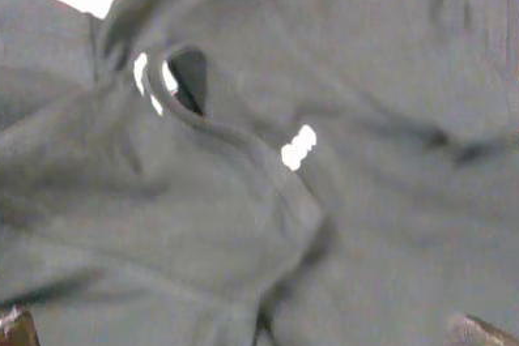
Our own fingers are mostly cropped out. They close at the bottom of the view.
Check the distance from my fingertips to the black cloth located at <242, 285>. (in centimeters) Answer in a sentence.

The gap is 15.3 cm.

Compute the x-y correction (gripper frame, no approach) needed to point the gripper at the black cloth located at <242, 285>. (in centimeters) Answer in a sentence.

Go 0.6 cm to the left and 8.7 cm down.

